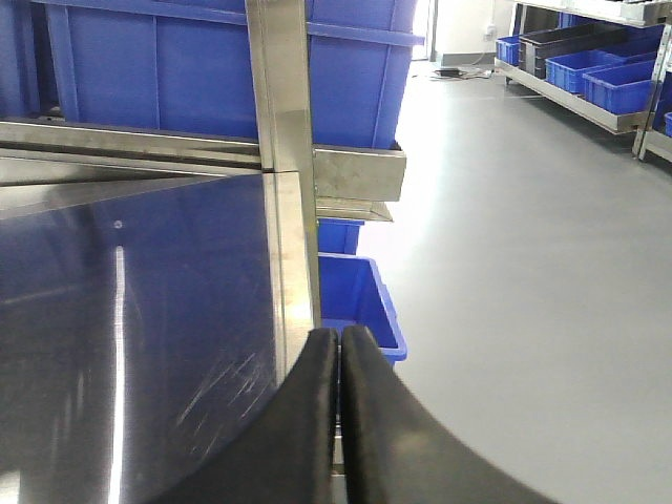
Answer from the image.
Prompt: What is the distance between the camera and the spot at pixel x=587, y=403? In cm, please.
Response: 129.0 cm

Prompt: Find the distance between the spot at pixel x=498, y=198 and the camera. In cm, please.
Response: 239.5 cm

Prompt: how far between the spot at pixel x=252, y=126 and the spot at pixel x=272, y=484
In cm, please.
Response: 66.9 cm

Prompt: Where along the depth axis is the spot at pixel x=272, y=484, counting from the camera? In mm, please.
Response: 61 mm

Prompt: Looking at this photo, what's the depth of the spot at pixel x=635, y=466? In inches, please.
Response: 44.3 in

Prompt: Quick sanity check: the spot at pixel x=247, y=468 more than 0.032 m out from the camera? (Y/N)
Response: Y

